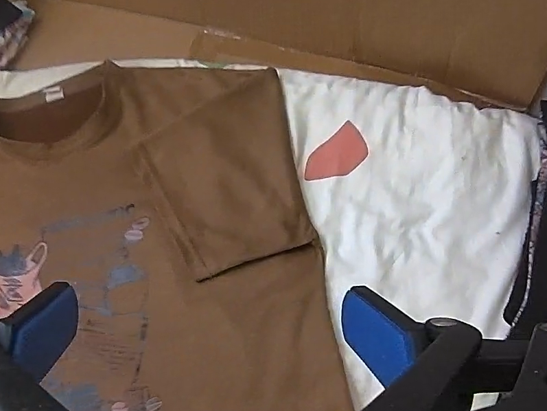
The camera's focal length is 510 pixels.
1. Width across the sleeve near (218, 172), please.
Roughly 15.6 cm.
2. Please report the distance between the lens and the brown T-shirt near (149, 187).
About 56.4 cm.
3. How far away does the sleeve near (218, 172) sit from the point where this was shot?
55.7 cm.
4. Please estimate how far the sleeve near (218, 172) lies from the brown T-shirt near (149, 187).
~7.8 cm
